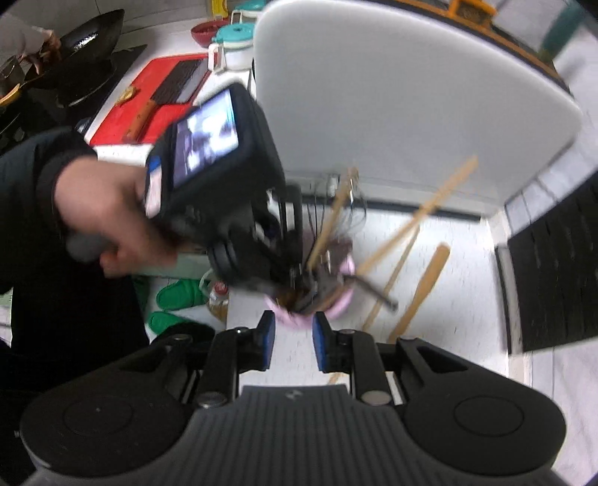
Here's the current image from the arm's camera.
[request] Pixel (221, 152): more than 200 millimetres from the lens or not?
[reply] No.
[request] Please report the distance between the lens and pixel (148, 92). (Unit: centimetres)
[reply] 49.4 centimetres.
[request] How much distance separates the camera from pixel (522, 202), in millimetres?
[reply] 331 millimetres.
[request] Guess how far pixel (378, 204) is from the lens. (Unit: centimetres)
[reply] 41.2 centimetres.
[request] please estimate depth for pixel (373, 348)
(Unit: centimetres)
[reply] 8.6 centimetres.
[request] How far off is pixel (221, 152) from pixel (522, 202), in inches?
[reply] 17.4 inches.
